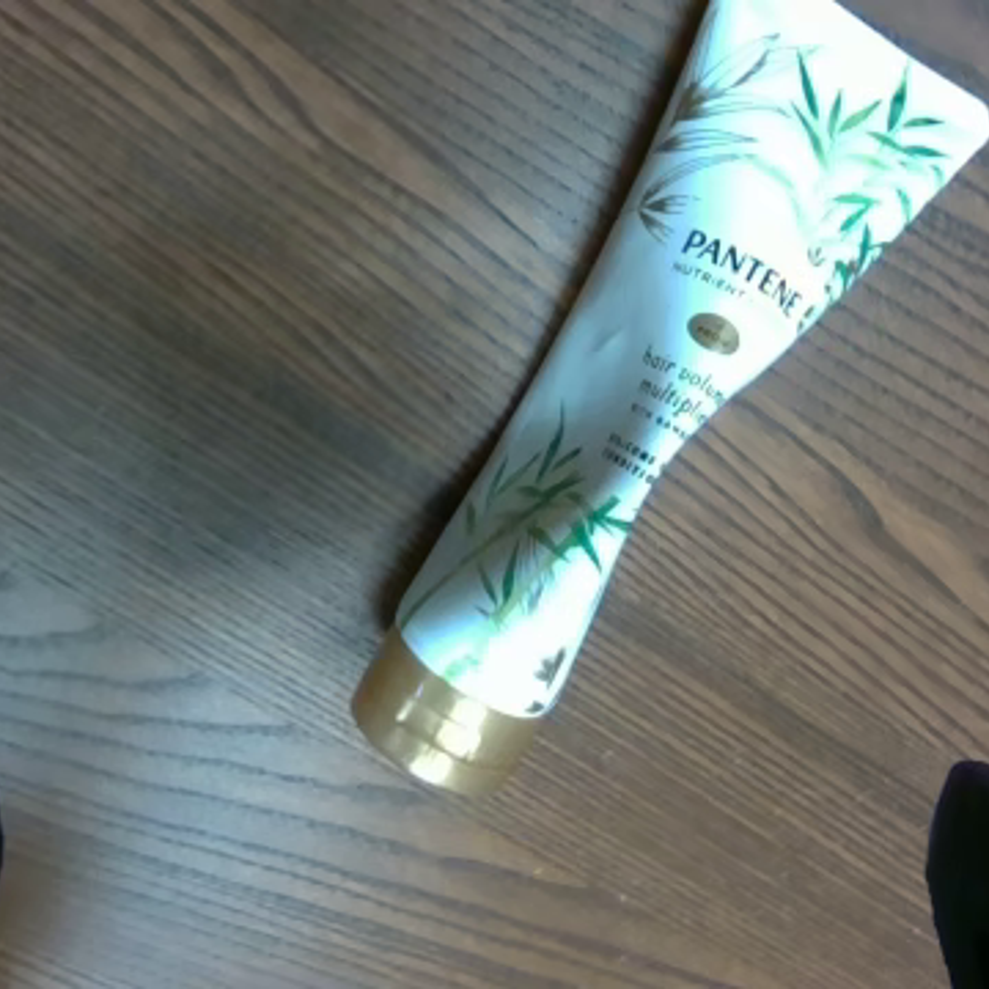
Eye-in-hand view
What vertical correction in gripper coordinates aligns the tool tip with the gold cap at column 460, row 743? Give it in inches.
Move 3.2in down.

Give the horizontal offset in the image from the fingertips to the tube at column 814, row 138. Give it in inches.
It comes to 3.3in right.

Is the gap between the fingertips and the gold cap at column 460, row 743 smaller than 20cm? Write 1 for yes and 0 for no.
1

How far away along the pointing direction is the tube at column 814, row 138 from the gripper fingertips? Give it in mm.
Close to 148mm.

